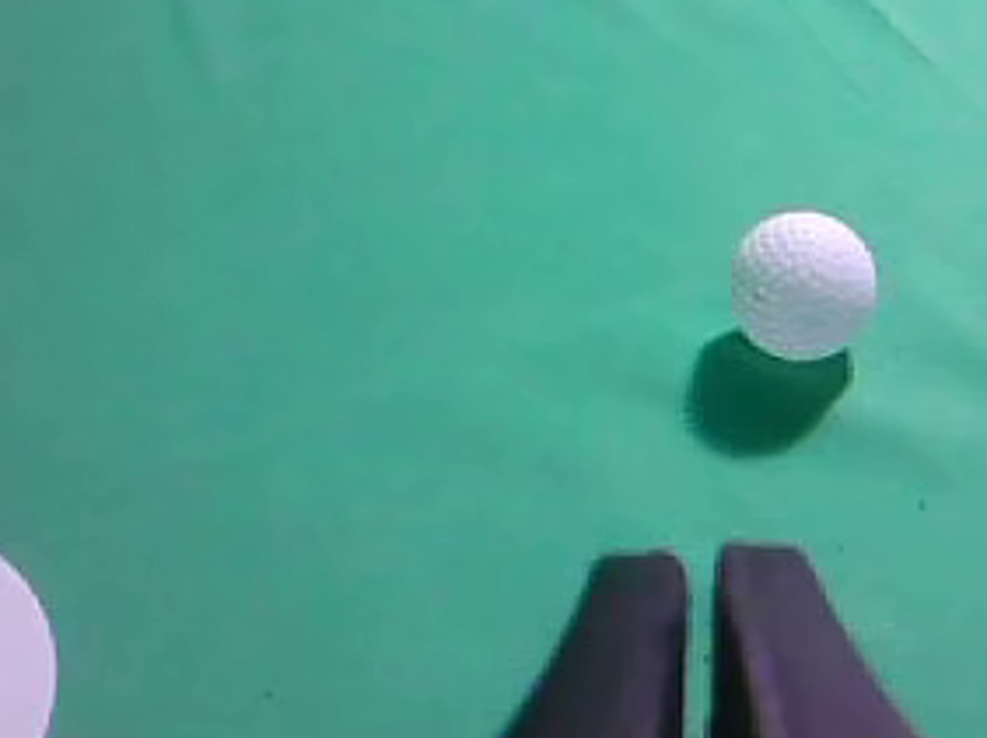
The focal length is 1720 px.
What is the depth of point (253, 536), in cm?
42.4
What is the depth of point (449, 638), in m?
0.40
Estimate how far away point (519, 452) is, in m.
0.44
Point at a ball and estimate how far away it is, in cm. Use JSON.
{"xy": [803, 278], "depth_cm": 43.5}
